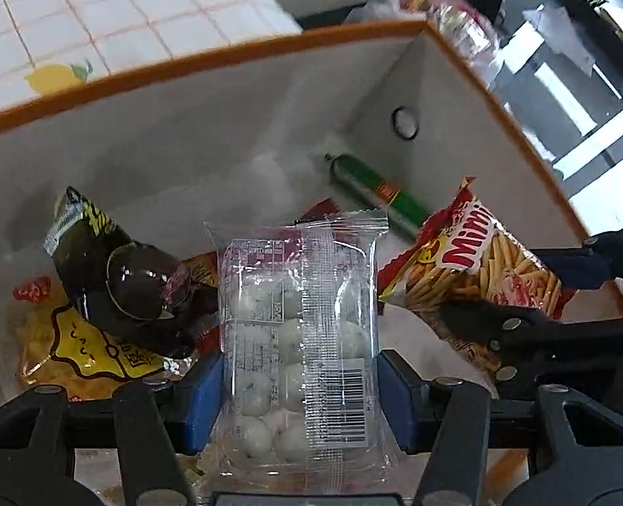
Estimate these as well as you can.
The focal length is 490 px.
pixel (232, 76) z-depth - 210 millimetres
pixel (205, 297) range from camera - 229 millimetres
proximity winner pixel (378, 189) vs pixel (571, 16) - pixel (378, 189)
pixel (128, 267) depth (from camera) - 199 millimetres
